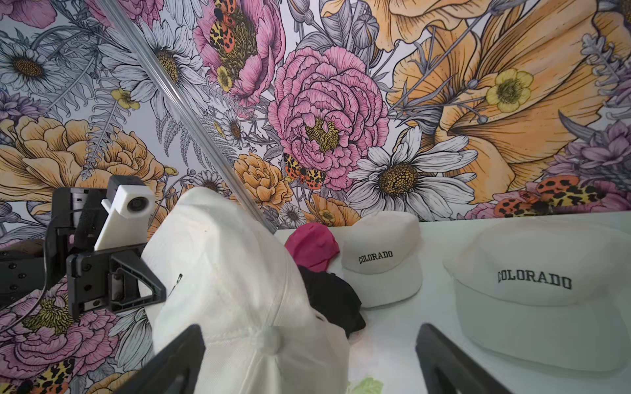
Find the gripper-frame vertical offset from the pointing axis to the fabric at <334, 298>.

Down by 24.2 cm

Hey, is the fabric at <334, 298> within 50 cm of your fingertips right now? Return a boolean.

True

